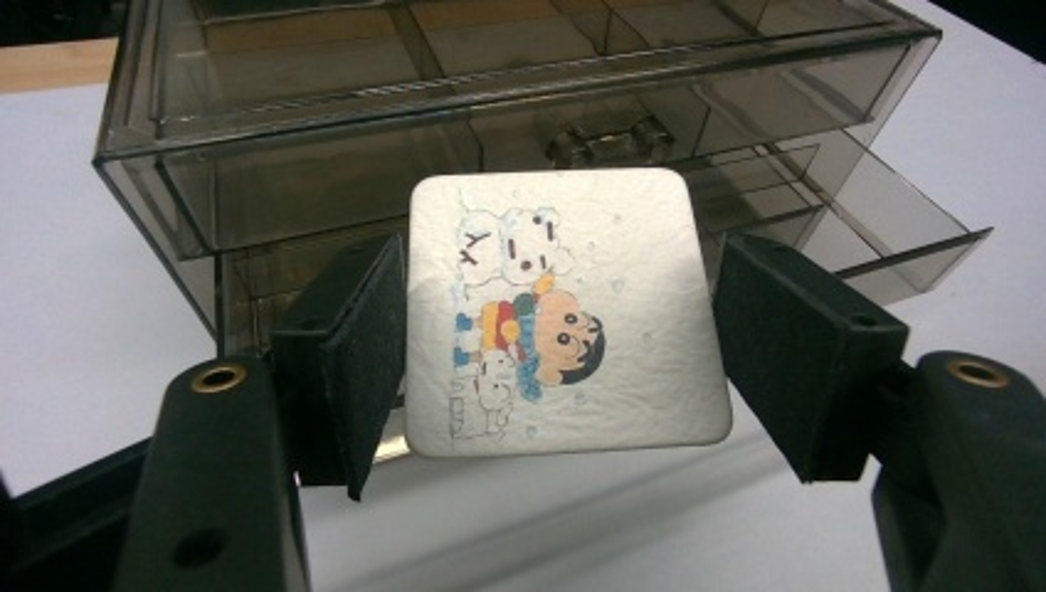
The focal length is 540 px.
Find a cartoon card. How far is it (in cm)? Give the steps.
Position in the image: (563, 363)
Endpoints: (407, 318), (708, 305)
Size in the image = sqrt((708 - 407)^2 + (318 - 305)^2) = 301 px
Physical size: about 5.6 cm
Depth = focal length * physical size / size in the image = 540 * 5.6 / 301 = 10.0 cm
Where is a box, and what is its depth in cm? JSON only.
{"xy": [437, 92], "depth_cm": 12.9}
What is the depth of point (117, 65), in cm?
12.8
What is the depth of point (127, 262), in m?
0.223
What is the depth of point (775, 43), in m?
0.157
